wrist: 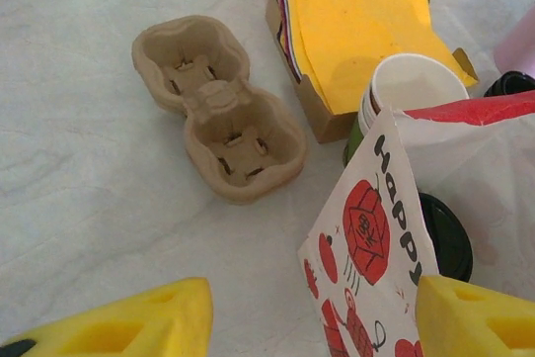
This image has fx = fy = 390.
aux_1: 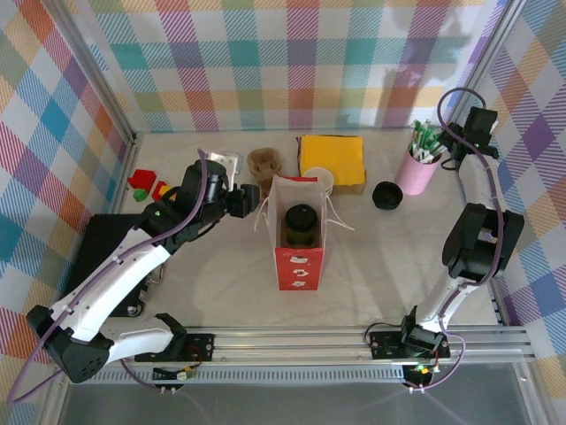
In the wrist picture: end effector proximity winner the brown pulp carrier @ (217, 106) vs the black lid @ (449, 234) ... the black lid
